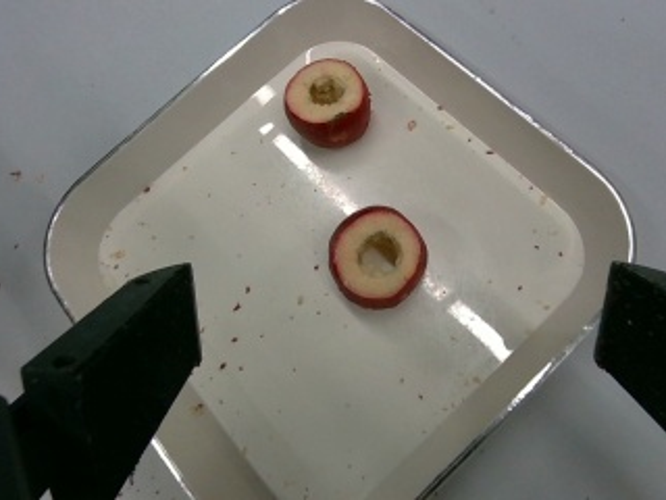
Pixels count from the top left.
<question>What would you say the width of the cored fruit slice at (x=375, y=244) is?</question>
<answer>About 1.1 inches</answer>
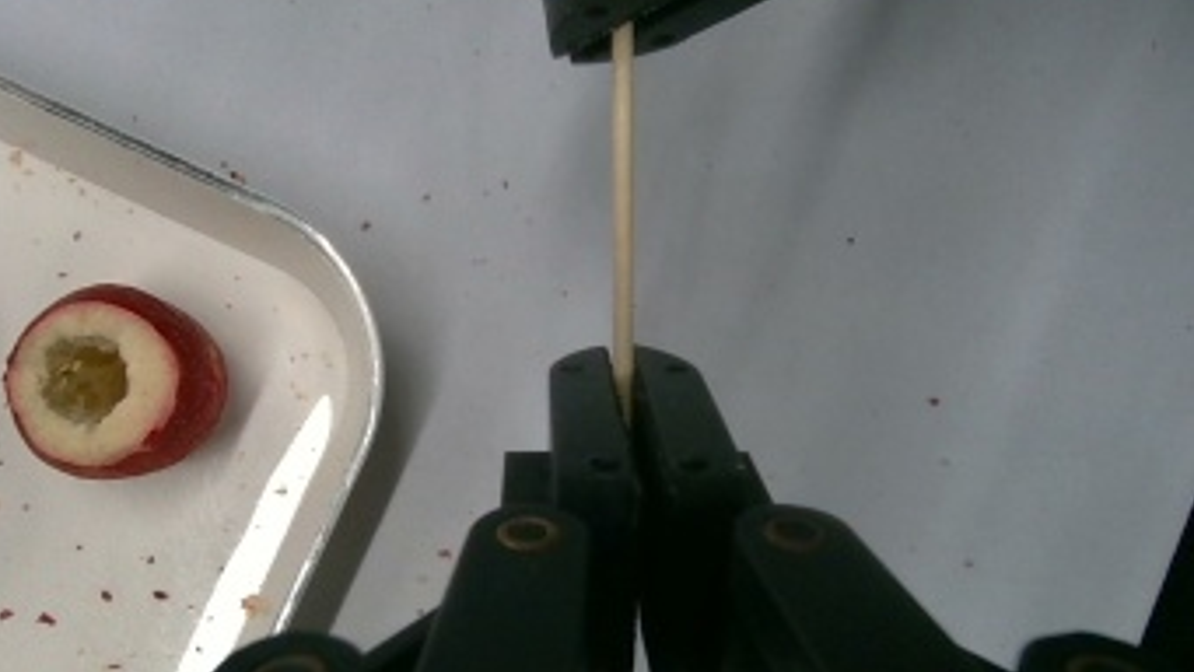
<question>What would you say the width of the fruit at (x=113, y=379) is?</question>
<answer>About 1.2 inches</answer>
